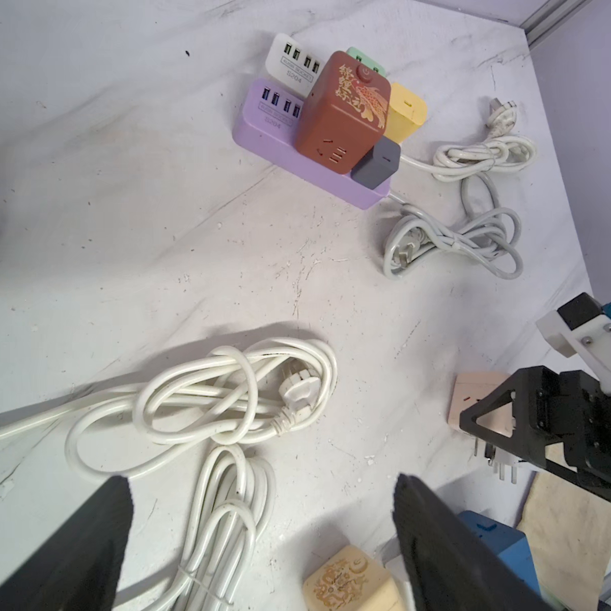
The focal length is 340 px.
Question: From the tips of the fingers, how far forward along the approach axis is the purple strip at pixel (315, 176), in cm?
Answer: Around 29 cm.

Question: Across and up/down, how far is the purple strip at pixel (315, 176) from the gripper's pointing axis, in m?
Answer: Right by 0.05 m, up by 0.04 m.

